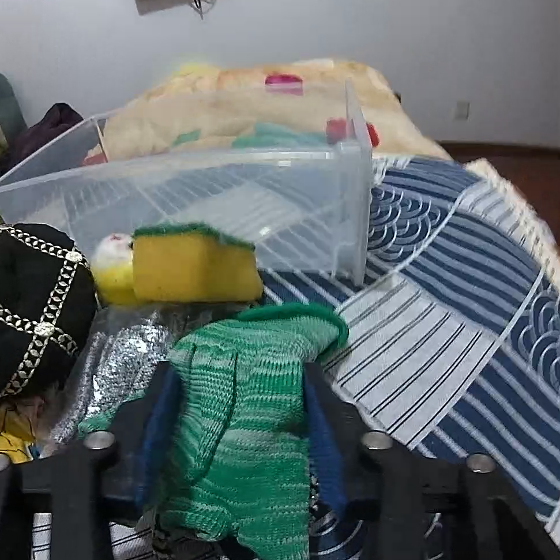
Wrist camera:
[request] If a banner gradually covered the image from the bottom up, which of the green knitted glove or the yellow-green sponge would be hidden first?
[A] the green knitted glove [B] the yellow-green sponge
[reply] A
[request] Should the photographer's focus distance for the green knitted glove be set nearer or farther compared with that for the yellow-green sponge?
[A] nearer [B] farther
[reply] A
